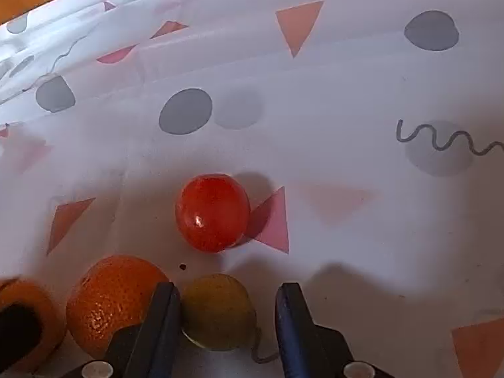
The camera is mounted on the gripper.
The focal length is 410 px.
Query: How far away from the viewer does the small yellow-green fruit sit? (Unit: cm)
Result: 11.9 centimeters
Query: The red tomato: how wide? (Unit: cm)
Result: 2.8 centimeters
